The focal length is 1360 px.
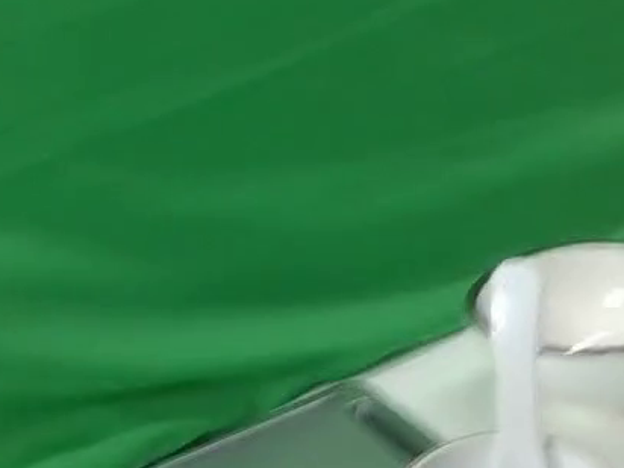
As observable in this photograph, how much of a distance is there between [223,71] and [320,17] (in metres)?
0.052

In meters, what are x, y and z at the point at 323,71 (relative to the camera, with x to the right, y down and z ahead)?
(0.005, -0.075, 0.626)

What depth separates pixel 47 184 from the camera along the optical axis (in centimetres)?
58.4

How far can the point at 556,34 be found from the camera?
2.226ft

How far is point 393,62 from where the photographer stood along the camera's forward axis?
64.1 centimetres

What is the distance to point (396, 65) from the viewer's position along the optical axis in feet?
2.106

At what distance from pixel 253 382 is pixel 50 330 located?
0.108 metres

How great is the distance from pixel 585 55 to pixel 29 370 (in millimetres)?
316

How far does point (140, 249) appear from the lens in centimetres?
61.2

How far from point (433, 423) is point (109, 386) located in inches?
5.99

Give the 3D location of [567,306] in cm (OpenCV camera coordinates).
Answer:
(12.0, 3.4, 64.8)

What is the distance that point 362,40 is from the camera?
0.630m

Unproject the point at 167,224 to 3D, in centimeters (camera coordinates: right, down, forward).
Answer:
(-6.5, -0.4, 61.4)

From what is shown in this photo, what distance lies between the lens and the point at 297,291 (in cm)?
65.6

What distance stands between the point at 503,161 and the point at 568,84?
0.171 ft

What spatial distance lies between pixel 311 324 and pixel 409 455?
0.082m

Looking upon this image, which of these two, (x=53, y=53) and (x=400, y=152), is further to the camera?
(x=400, y=152)

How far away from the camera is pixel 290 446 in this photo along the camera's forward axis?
640mm

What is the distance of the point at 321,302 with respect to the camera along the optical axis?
0.663m
